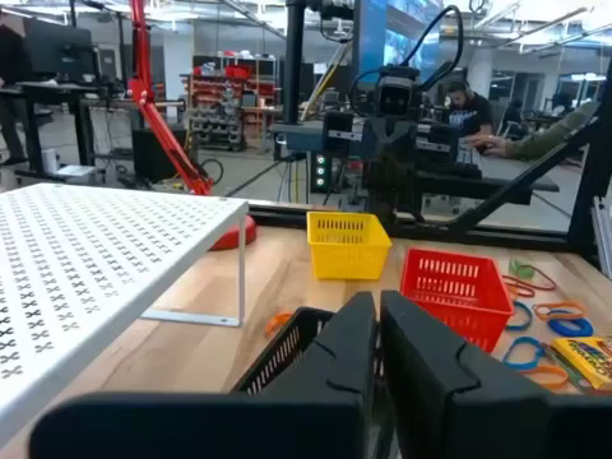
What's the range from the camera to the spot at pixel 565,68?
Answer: 347.9cm
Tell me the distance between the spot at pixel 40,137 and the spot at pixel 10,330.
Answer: 414.8cm
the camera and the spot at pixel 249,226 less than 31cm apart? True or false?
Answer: false
